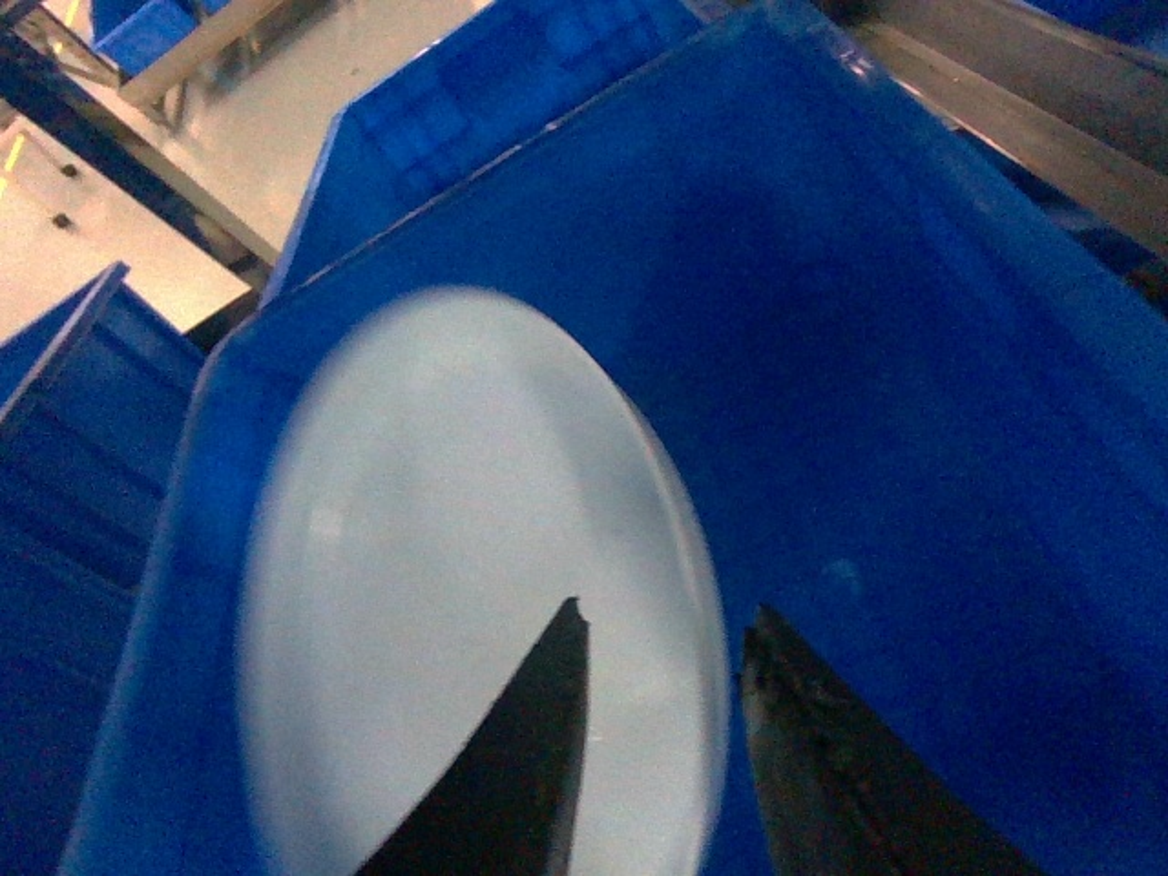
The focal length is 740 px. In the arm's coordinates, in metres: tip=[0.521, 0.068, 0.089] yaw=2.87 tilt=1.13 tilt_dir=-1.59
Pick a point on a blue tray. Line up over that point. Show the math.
Blue tray: pixel (902, 393)
Going straight down, the gripper lands at: (910, 799)
Offset right in the image ≈ 0.031 m
Offset up in the image ≈ 0.180 m
Image right, in the arm's axes = (cos(yaw), sin(yaw)) = (cos(2.87), sin(2.87)) = (-0.963, 0.268)
Image up, in the arm's axes = (-sin(yaw), cos(yaw)) = (-0.268, -0.963)
Move = offset right × image right + offset up × image up = 0.031 × (-0.963, 0.268) + 0.180 × (-0.268, -0.963) = (-0.078, -0.165) m
Goal = tip + move = (0.521, 0.068) + (-0.078, -0.165) = (0.443, -0.097) m
Distance to move = √((-0.078)² + (-0.165)²) = 0.183 m
Already lined up (within 0.02 m)? 0.183 ≥ 0.02, so no
